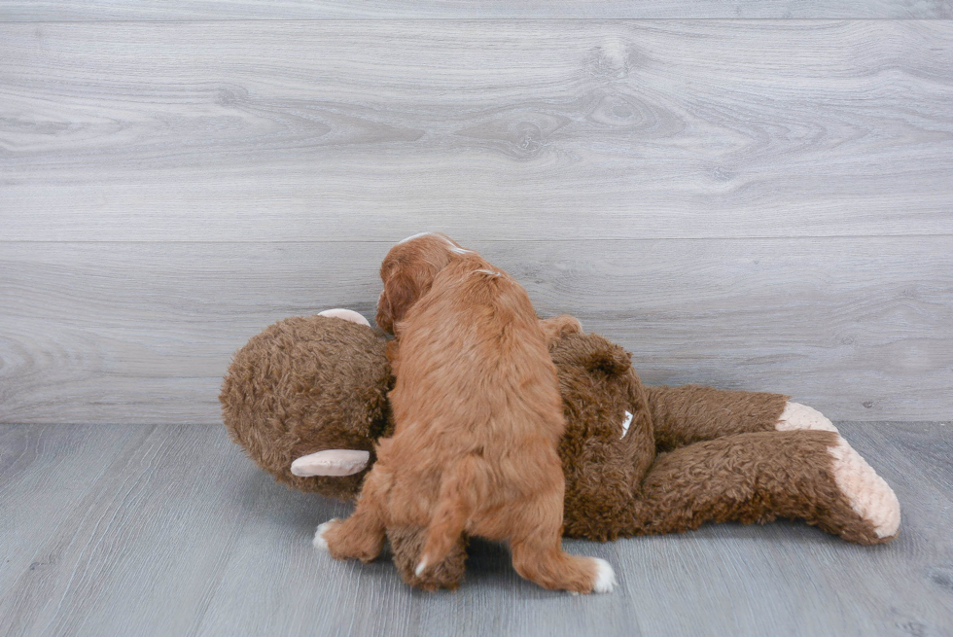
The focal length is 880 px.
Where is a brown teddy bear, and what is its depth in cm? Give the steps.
Position in the image: (599, 450)
Opposite edges: (220, 397), (896, 499)
Size in the image = sqrt((896 - 220)**2 + (499 - 397)**2) = 684 px
Actual size ~ 56.0 cm
Depth = focal length * actual size / size in the image = 880 * 56.0 / 684 = 72.0 cm
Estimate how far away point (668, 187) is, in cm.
83.3
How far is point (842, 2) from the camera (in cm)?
80.1
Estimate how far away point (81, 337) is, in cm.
89.0
